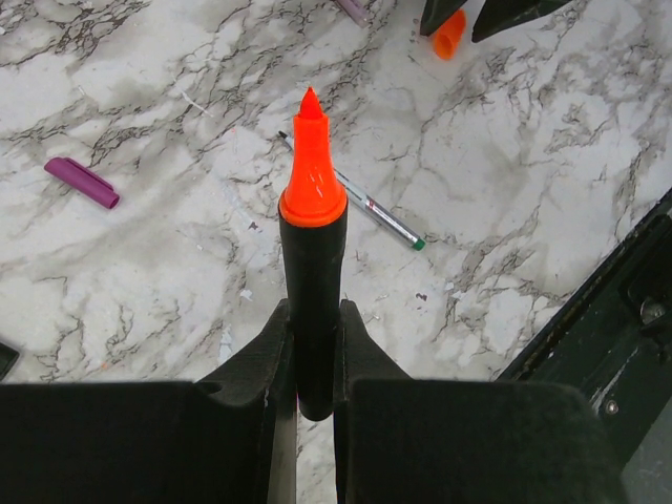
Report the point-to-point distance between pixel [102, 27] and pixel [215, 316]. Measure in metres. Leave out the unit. 0.205
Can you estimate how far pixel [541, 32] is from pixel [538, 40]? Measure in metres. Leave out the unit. 0.011
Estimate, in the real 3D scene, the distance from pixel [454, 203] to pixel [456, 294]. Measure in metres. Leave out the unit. 0.075
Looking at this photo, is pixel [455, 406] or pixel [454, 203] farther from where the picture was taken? pixel [454, 203]
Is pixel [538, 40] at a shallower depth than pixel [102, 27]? No.
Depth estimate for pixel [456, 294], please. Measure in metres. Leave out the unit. 0.328
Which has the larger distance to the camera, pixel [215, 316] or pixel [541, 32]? pixel [541, 32]
